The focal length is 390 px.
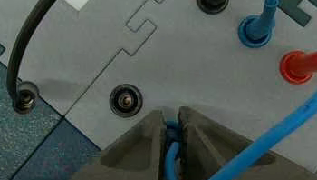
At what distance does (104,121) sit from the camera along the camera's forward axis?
0.158 m

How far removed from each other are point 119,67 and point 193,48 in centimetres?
3.1

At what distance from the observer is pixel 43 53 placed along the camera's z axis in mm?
158

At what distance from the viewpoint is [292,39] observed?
0.162 m

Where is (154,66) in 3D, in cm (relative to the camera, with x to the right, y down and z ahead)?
(-0.2, -1.0, 16.0)

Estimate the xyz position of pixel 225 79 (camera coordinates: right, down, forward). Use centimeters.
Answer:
(2.8, -0.5, 16.0)

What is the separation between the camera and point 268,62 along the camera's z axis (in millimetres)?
161

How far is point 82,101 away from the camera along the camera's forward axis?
6.22 inches

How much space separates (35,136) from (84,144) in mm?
21

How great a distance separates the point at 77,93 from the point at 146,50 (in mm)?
33

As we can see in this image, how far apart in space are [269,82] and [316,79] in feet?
0.065

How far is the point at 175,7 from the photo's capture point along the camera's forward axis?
0.528 ft

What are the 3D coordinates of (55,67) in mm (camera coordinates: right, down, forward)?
(-43, -9, 158)

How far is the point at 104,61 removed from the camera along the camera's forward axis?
6.26 inches

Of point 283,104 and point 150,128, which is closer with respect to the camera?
point 150,128

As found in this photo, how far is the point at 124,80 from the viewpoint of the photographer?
159 mm

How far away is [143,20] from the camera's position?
16.0 centimetres

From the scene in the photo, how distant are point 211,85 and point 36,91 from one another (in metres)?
0.072

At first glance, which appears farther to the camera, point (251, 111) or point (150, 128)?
point (251, 111)
